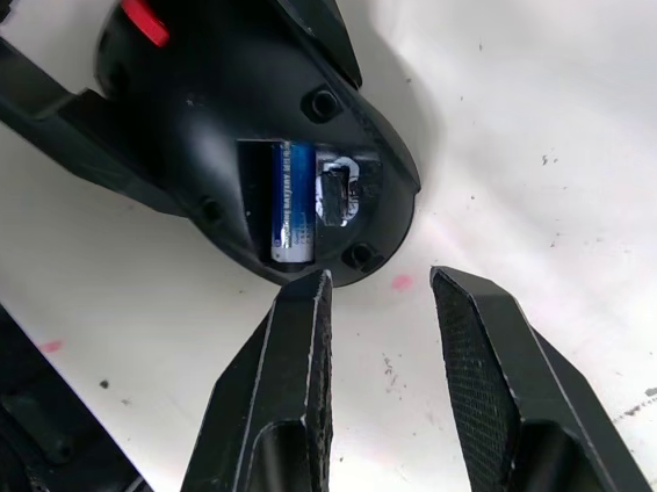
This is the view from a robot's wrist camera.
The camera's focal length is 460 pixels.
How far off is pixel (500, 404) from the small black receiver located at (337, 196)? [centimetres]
I'd say 7.4 centimetres.
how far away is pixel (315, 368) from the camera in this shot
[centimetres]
Around 6.7 centimetres.
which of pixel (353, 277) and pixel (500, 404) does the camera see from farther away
Pixel (353, 277) is more distant.
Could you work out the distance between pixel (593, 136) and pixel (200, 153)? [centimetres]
About 10.9 centimetres apart.
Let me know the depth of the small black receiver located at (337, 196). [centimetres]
Estimated at 12.4 centimetres.
